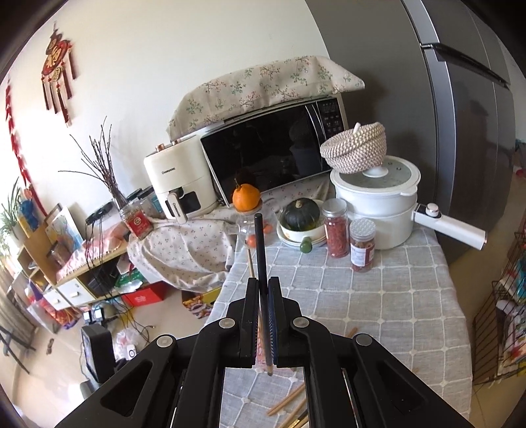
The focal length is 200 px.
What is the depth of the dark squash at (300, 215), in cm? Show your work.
Physical span ≈ 9.2 cm
Edge pixels: (300, 198), (300, 231)
Span in pixels = 231 − 198 = 33 px
Depth = focal length × physical span ÷ span in pixels = 200 × 9.2 ÷ 33 = 55.8 cm
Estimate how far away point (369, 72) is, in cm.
46.9
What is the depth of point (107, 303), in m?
0.937
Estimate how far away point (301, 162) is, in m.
0.619
